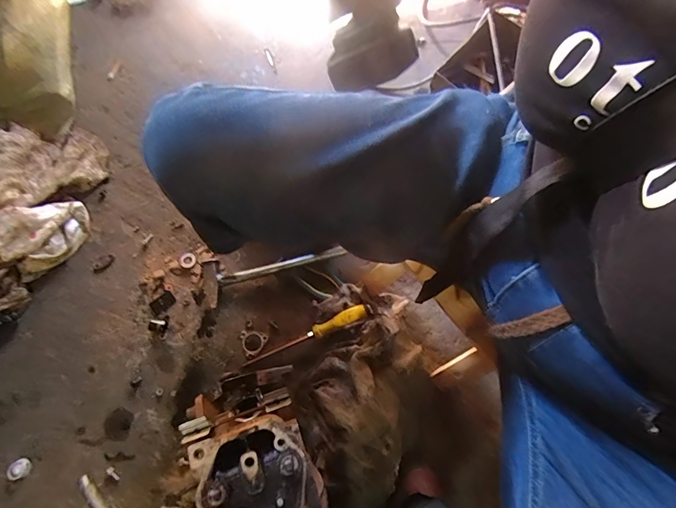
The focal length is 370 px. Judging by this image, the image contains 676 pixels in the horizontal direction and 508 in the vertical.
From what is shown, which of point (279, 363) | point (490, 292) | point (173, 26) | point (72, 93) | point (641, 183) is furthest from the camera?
point (173, 26)

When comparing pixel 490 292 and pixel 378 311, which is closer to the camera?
pixel 490 292

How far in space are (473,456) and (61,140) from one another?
3.325 ft

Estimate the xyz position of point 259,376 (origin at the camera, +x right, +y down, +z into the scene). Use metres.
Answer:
(-0.109, 0.169, 0.516)

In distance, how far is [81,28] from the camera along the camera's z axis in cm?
82.2

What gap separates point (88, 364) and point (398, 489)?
0.590 m

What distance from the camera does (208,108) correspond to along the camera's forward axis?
280 mm

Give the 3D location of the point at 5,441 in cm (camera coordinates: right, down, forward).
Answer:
(-58.5, 33.0, 65.8)

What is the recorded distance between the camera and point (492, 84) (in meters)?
0.758

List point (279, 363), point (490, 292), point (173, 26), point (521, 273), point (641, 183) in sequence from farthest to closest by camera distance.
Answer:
point (173, 26), point (279, 363), point (490, 292), point (521, 273), point (641, 183)

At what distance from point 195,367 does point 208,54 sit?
2.183 feet

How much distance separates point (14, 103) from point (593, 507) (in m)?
1.014

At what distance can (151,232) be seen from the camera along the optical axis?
75.2 cm

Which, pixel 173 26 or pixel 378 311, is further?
pixel 173 26

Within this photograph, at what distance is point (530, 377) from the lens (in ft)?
1.149

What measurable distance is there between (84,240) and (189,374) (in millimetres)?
345

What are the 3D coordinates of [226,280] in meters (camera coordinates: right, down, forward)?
(-0.211, 0.050, 0.711)

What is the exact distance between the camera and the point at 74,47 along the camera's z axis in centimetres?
81.1

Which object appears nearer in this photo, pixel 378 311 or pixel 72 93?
pixel 378 311

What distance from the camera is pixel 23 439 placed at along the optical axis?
66.0 cm

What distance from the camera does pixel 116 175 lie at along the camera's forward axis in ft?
2.535

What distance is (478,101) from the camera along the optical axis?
0.344 meters

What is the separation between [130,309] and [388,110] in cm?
62.7
